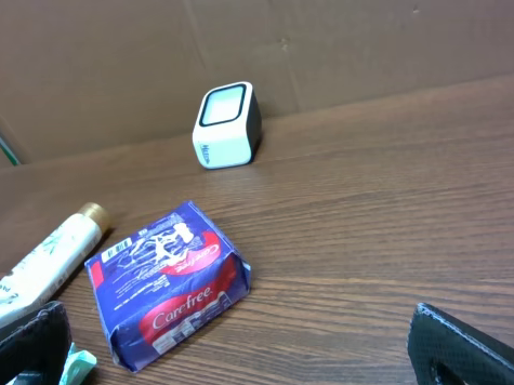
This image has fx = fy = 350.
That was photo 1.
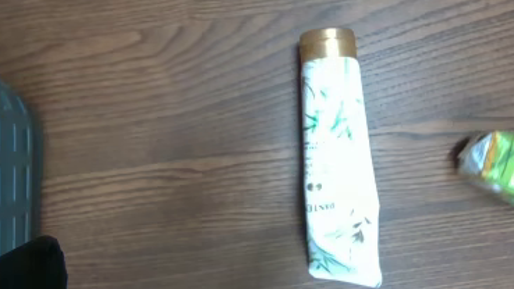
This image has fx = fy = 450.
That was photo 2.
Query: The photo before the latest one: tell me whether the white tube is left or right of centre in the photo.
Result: left
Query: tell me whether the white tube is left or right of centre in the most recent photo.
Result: right
